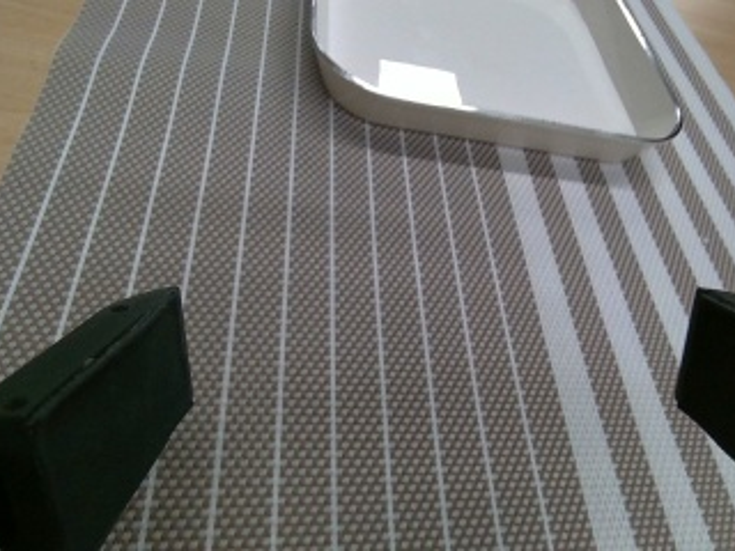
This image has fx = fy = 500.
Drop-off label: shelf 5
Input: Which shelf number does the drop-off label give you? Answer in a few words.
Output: Shelf 5
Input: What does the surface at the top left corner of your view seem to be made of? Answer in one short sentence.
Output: It seems to be made of light brown wood.
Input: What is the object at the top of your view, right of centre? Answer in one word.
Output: Tray
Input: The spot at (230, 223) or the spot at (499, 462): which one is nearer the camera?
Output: The spot at (499, 462).
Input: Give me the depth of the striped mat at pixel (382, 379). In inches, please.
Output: About 5.0 in.
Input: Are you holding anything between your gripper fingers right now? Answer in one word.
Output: No
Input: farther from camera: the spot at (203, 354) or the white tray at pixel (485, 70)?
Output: The white tray at pixel (485, 70).
